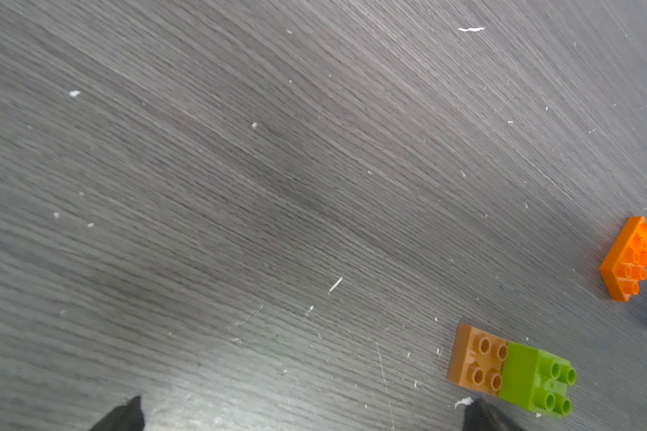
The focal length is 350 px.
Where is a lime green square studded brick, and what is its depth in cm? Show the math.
Location: (539, 376)
Edge pixels: (502, 371), (566, 388)
Span in pixels = sqrt((566 - 502)**2 + (388 - 371)**2) = 66 px
True span ~ 3.7 cm
Distance from the camera = focal length * true span / span in pixels = 350 * 3.7 / 66 = 19.6 cm
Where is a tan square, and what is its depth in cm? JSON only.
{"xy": [473, 372], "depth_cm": 19.4}
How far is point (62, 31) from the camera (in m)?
0.127
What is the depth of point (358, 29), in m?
0.182
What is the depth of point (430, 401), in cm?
19.6
